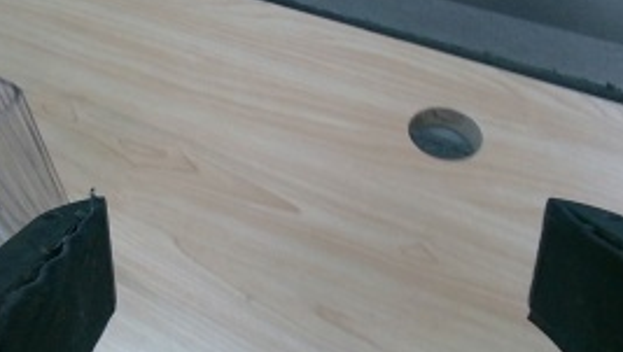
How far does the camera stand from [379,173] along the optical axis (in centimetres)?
32.9

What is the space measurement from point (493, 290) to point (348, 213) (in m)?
0.091

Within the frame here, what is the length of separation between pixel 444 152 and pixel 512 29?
122.7 centimetres

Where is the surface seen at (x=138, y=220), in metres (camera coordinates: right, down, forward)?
(-0.103, 0.027, 0.296)

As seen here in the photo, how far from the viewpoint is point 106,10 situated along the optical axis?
0.425 m

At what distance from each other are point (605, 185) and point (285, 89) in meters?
0.220

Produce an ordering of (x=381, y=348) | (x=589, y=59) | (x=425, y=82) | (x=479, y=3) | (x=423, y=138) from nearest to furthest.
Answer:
(x=381, y=348)
(x=423, y=138)
(x=425, y=82)
(x=589, y=59)
(x=479, y=3)

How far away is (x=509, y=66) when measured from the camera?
132.6cm

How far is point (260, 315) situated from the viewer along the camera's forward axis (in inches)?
10.40

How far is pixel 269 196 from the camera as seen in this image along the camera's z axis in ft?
1.025

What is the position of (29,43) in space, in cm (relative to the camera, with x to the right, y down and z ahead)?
(-22.7, -10.7, 39.4)

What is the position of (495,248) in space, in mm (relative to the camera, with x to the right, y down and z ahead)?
(106, 42, 299)

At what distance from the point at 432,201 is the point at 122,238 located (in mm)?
188

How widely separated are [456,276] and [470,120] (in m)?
0.127

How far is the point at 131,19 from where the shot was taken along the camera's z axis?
41.9cm

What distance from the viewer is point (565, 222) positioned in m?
0.088

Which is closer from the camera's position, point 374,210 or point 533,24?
point 374,210

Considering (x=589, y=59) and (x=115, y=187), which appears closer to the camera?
(x=115, y=187)

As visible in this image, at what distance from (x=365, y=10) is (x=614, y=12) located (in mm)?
703

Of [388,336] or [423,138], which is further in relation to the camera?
[423,138]

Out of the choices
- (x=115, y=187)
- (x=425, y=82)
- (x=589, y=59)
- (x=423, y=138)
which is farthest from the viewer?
(x=589, y=59)

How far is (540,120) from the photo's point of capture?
36.7cm

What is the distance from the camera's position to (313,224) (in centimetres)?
30.2
